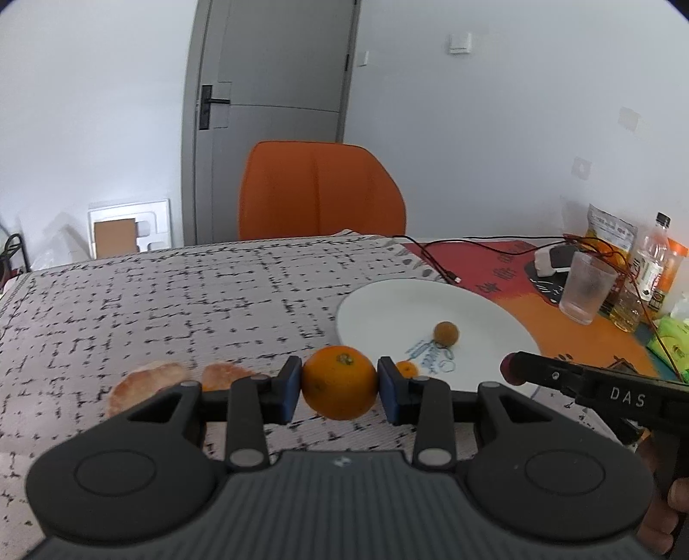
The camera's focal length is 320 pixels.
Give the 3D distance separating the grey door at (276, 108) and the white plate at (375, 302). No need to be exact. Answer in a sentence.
The straight-line distance between the grey door at (276, 108) and the white plate at (375, 302) is 152 cm.
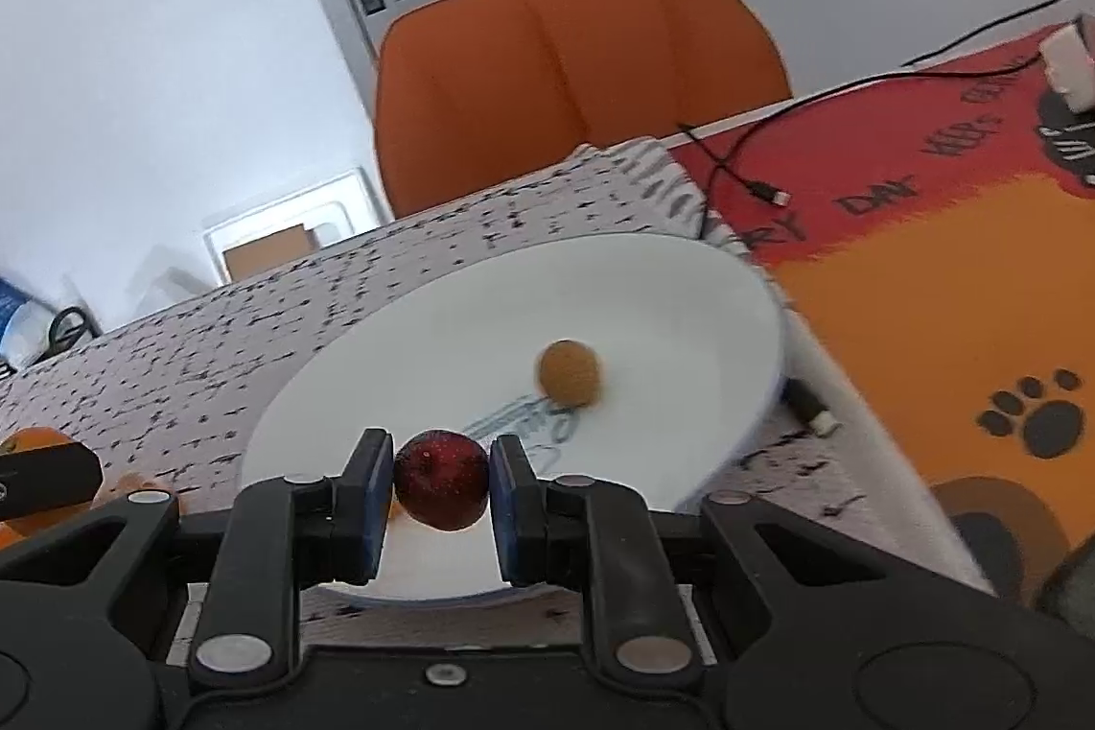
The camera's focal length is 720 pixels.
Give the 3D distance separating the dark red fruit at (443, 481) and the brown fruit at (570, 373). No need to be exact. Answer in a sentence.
The straight-line distance between the dark red fruit at (443, 481) and the brown fruit at (570, 373) is 15 cm.
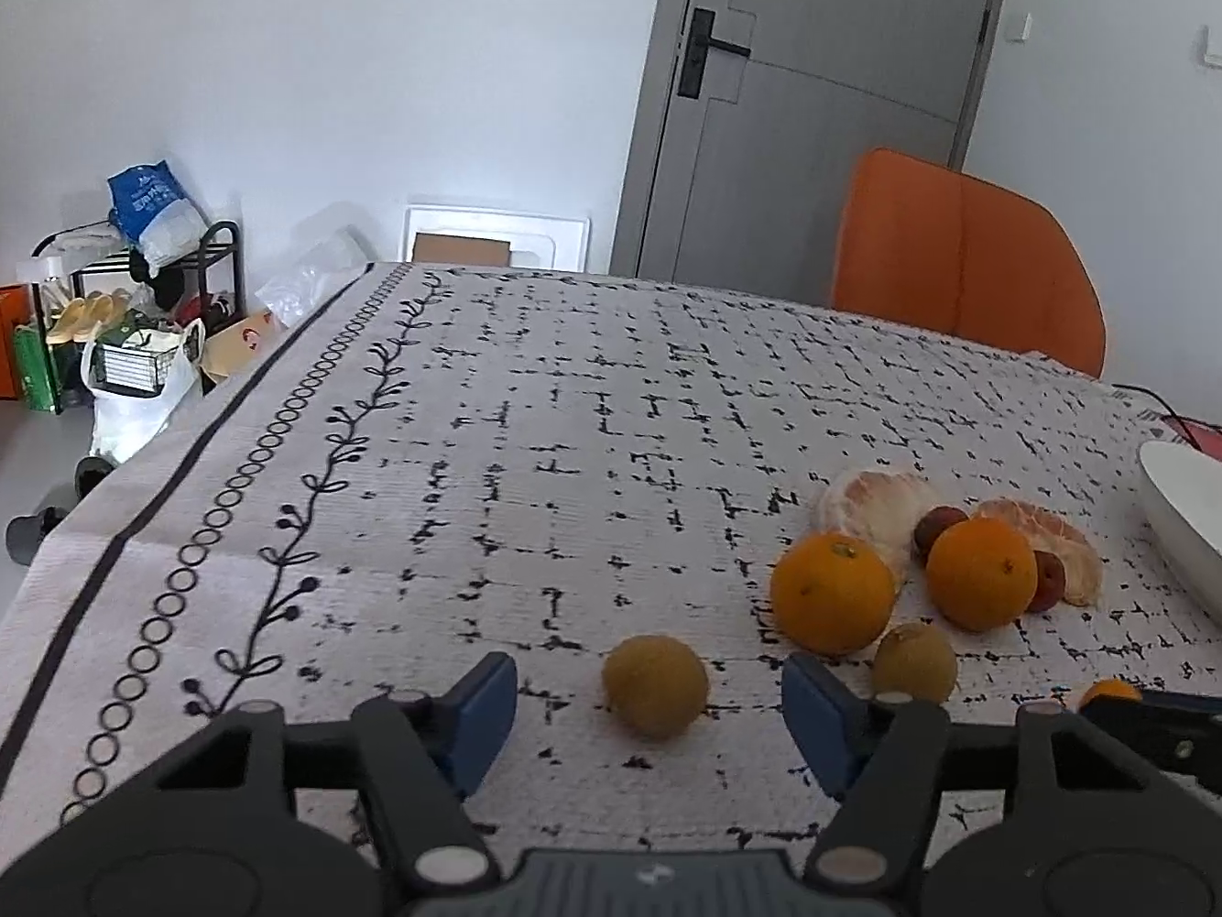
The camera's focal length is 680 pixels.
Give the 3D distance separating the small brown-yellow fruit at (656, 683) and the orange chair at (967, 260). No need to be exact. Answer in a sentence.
The straight-line distance between the small brown-yellow fruit at (656, 683) and the orange chair at (967, 260) is 85 cm.
